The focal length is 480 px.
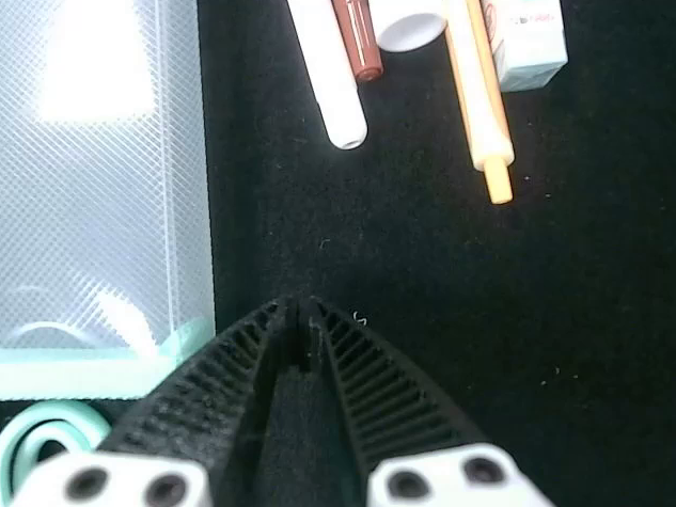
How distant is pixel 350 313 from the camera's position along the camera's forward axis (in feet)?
0.485

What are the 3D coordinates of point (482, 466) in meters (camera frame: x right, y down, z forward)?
(0.024, 0.035, 0.080)

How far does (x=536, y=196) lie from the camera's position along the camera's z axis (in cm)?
14.4

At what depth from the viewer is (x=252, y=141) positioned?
152 mm

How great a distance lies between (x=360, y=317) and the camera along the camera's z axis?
148 millimetres

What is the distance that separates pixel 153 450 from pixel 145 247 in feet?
0.280

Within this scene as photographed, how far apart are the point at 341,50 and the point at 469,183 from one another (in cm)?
5.4

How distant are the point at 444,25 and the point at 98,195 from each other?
119mm

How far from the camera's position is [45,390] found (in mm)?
145

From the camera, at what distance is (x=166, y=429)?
8.8cm

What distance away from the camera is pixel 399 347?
146 millimetres

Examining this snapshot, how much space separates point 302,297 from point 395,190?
43mm

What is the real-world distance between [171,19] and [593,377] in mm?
166

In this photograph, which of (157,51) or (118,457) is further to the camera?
(157,51)

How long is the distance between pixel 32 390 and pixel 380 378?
0.110m

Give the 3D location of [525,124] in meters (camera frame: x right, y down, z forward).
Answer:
(0.056, -0.038, 0.145)

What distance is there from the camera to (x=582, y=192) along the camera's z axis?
5.63 inches

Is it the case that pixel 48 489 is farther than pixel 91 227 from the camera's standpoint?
No

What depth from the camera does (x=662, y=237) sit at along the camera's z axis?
141mm

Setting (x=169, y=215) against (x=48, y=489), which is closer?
(x=48, y=489)

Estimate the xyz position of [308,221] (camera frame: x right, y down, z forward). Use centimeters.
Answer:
(-0.9, -1.0, 15.0)
